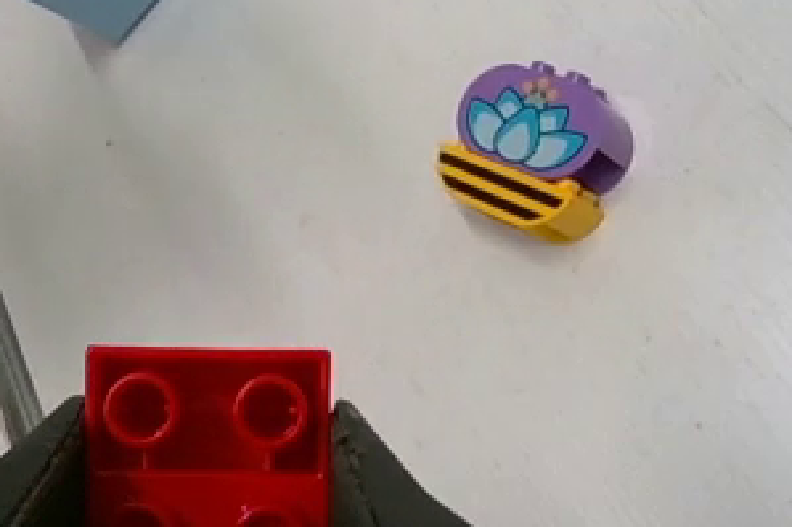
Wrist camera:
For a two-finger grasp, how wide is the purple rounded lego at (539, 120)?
3.9 cm
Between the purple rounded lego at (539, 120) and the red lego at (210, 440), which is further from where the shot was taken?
The purple rounded lego
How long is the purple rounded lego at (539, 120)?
6.9 cm
